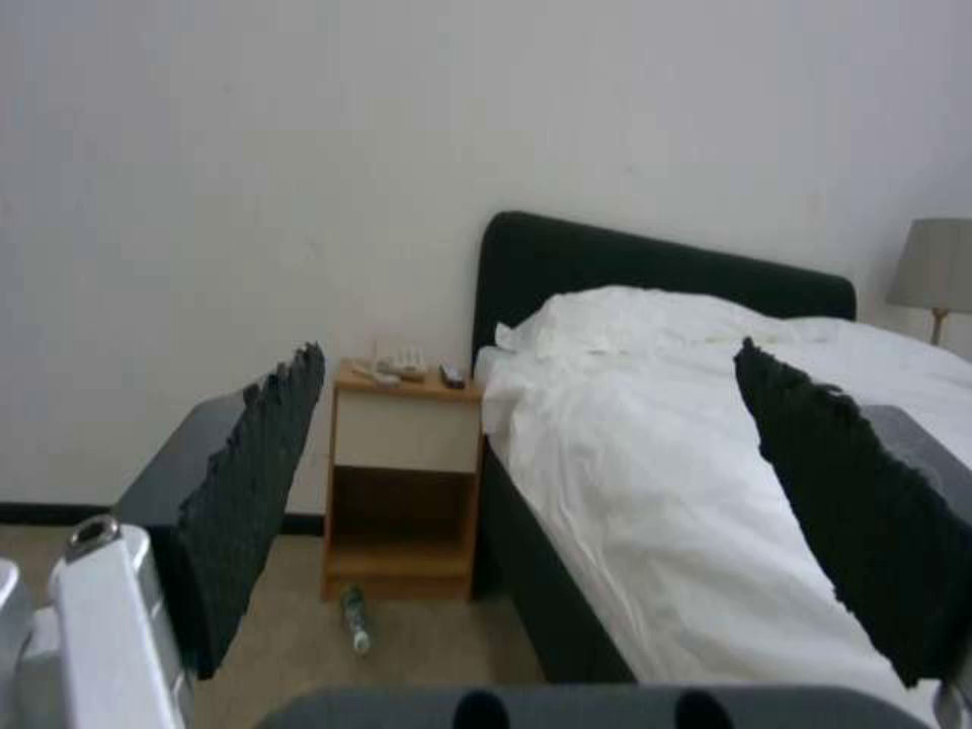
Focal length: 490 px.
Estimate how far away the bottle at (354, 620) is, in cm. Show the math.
Actual span ≈ 15.8 cm
Endpoints: (349, 585), (360, 654)
Span in pixels = sqrt((360 - 349)^2 + (654 - 585)^2) = 70 px
Distance from the camera = focal length * actual span / span in pixels = 490 * 15.8 / 70 = 110.6 cm
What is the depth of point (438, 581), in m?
1.360
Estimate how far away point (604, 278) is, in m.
1.644
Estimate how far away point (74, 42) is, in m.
1.275
